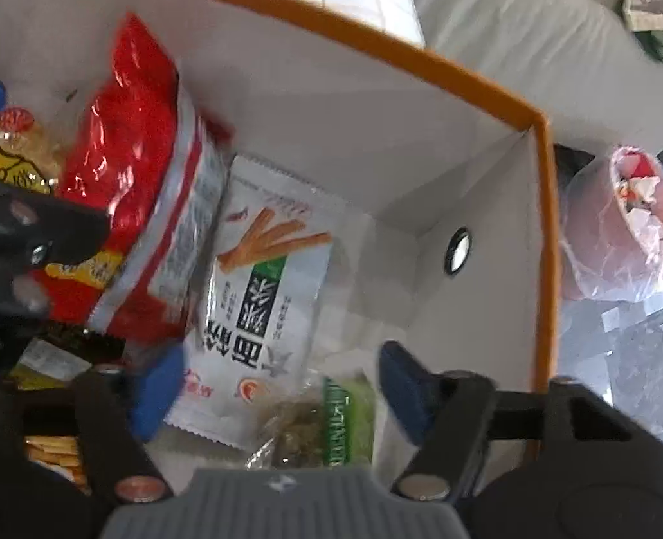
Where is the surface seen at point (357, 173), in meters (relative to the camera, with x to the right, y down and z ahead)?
(0.013, -0.047, 0.236)

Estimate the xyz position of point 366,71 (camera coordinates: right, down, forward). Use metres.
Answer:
(0.015, -0.077, 0.178)

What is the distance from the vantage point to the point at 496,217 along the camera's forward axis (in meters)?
0.193

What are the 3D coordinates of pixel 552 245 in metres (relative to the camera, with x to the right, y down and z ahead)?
(0.077, -0.007, 0.155)

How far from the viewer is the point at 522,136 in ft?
0.609

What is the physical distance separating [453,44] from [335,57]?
1.576 feet

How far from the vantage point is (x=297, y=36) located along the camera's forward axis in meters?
0.170

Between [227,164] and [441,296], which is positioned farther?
[227,164]

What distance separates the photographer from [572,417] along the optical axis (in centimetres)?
8.0

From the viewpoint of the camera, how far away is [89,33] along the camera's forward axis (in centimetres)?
18.3

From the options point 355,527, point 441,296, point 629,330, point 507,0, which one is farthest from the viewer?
point 629,330

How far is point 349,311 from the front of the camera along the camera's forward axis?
0.243 m

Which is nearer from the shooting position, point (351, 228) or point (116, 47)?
point (116, 47)

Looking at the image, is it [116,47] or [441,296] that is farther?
[441,296]

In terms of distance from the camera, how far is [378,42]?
16.5 centimetres

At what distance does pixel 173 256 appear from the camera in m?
0.182

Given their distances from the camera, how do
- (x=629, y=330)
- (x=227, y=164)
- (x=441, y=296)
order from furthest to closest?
(x=629, y=330), (x=227, y=164), (x=441, y=296)

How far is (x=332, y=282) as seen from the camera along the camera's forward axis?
9.67 inches

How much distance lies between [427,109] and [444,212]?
0.068m

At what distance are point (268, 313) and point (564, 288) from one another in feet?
2.302

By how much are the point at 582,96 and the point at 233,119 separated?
2.125 feet

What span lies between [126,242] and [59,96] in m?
0.132

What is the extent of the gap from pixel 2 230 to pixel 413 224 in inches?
8.36
